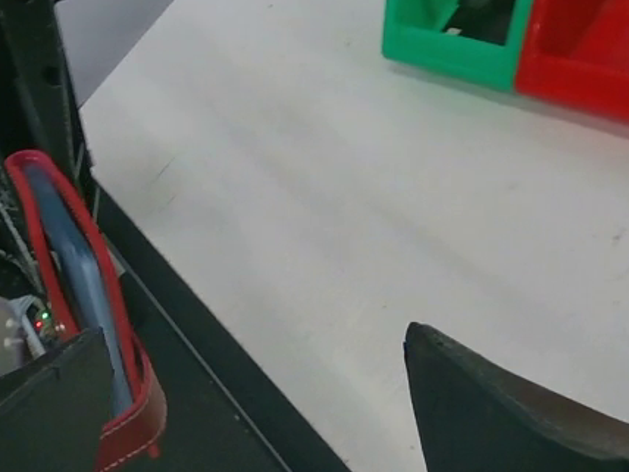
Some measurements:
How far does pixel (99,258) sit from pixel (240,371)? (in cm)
Roughly 30.7 cm
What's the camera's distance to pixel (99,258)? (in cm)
Roughly 16.9 cm
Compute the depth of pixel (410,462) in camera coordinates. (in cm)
Roughly 37.3 cm
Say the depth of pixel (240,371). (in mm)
Roughly 458 mm
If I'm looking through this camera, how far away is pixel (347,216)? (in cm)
Roughly 47.7 cm
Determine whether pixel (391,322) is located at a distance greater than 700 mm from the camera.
Nope
